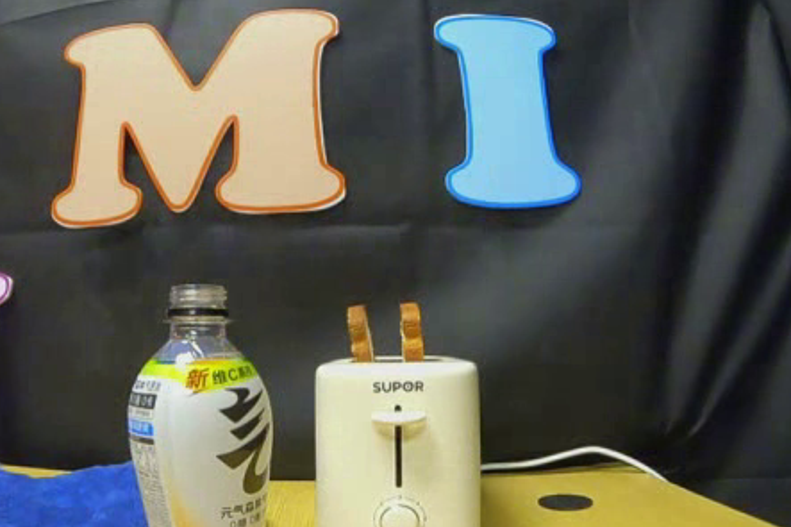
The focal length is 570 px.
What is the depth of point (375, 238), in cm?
65.8
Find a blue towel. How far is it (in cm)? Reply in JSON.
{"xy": [65, 520], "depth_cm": 39.3}
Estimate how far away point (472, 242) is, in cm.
65.1
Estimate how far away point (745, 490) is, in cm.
61.0
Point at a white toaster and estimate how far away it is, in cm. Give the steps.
Location: (399, 408)
Edge pixels: (316, 456), (479, 456)
Apparent size = 479 − 316 = 163 px
Real size ≈ 11.9 cm
Distance = focal length × real size ÷ apparent size = 570 × 11.9 ÷ 163 = 41.6 cm
